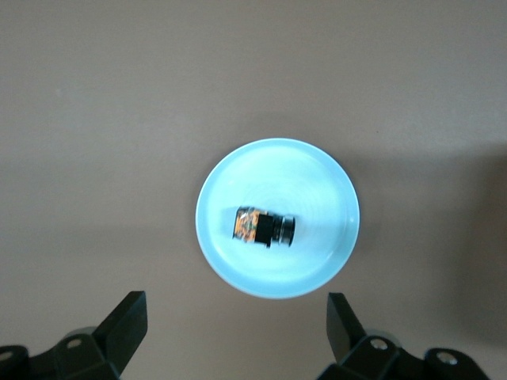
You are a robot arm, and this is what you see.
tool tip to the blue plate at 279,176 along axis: 8 inches
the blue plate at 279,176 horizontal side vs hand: Right
